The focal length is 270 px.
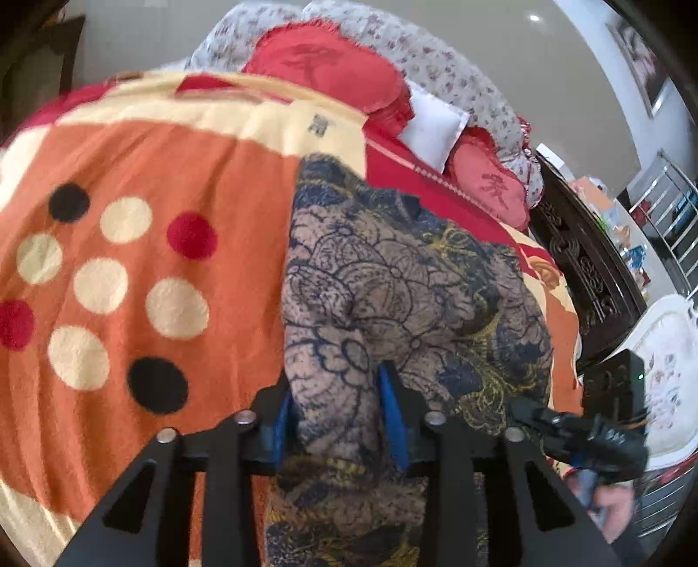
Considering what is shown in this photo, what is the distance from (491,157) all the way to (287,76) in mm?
686

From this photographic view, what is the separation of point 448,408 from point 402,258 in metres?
0.087

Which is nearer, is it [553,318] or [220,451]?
[220,451]

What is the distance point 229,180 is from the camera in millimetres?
152

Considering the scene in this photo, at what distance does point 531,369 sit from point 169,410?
8.83 inches

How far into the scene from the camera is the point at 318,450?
0.084 meters

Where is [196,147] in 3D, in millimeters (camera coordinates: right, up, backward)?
(-101, 107, -149)

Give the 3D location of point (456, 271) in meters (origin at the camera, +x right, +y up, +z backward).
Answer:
(0.073, 0.016, -0.152)

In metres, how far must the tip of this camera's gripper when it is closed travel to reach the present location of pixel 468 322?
0.082

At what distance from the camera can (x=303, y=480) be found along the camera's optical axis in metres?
0.081

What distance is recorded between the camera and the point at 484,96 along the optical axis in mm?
601

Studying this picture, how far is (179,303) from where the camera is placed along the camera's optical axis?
124 mm

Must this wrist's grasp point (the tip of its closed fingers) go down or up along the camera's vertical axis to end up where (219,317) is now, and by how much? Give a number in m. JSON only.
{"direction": "up", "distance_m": 0.024}

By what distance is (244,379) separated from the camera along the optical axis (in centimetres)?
12.6

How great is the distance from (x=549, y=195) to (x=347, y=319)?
139.6 cm

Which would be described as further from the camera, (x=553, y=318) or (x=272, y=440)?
(x=553, y=318)

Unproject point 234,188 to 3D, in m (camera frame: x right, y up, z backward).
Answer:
(-0.066, 0.070, -0.152)

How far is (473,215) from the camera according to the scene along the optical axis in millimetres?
312

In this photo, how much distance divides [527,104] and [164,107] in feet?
4.619

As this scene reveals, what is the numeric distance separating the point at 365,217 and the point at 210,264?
89 millimetres

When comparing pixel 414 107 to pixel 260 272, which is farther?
pixel 414 107

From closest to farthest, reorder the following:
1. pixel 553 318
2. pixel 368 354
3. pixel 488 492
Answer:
pixel 488 492 → pixel 368 354 → pixel 553 318

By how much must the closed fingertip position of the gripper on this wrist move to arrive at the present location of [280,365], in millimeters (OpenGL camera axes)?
(-30, -1, -5)

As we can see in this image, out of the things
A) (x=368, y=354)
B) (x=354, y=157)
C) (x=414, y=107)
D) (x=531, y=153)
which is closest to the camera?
(x=368, y=354)

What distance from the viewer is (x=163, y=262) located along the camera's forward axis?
4.89 inches

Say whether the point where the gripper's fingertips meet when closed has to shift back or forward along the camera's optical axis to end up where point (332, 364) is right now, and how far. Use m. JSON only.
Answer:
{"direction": "back", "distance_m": 0.034}

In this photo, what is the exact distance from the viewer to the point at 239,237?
146 millimetres
